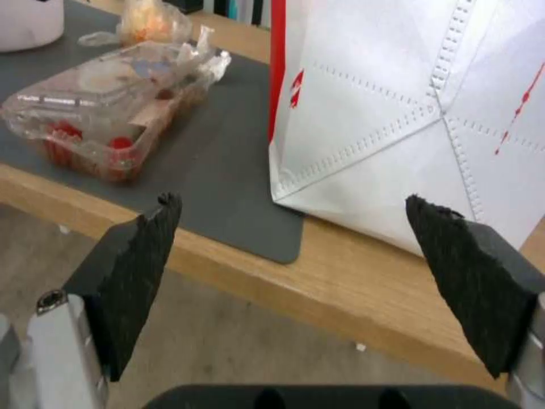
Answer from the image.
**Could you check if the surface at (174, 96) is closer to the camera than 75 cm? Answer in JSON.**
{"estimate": true}

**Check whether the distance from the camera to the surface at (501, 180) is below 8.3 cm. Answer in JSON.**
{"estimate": false}

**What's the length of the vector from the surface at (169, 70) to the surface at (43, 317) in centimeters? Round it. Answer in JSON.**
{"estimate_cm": 28}

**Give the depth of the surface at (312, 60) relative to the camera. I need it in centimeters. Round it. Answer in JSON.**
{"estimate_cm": 21}

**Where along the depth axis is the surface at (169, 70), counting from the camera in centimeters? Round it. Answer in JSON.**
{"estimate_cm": 31}

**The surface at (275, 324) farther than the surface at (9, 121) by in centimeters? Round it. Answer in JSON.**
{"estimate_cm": 82}

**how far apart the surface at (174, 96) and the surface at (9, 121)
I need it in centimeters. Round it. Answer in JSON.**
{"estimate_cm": 14}

